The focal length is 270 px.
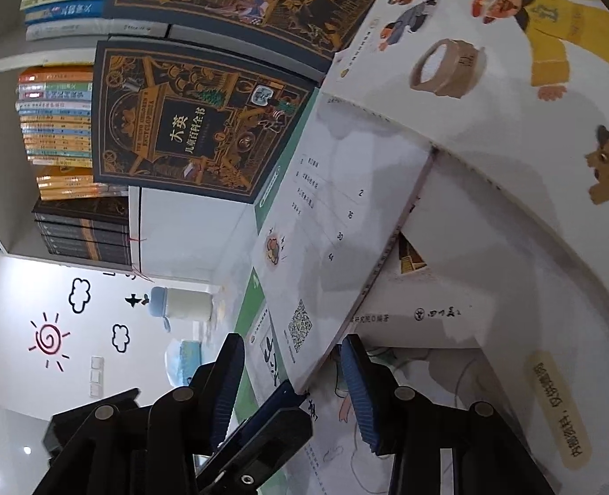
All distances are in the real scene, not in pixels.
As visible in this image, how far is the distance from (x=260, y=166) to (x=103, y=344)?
5.311ft

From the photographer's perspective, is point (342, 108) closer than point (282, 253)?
Yes

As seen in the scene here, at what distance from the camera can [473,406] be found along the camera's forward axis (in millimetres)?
63

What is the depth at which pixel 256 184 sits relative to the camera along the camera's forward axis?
35.8 cm

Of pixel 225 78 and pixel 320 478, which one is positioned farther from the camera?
pixel 225 78

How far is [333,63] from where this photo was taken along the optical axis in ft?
0.664

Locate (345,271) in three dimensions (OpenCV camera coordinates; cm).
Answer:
(2.2, 1.2, 14.3)

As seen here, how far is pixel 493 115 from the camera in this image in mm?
71

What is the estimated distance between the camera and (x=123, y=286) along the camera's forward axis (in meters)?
1.499

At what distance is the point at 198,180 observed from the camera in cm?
33.2

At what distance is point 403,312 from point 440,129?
79 mm

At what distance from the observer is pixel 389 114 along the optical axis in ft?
0.406

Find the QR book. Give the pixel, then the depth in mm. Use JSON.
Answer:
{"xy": [332, 223], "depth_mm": 160}

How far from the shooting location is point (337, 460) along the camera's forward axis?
0.119 meters

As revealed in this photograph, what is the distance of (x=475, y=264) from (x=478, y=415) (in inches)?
1.90

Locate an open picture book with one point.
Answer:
[509,90]

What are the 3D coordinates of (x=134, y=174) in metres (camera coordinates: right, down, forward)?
(-0.215, -0.099, 0.292)

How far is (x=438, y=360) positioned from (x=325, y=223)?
4.06 inches

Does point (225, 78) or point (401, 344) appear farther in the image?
point (225, 78)
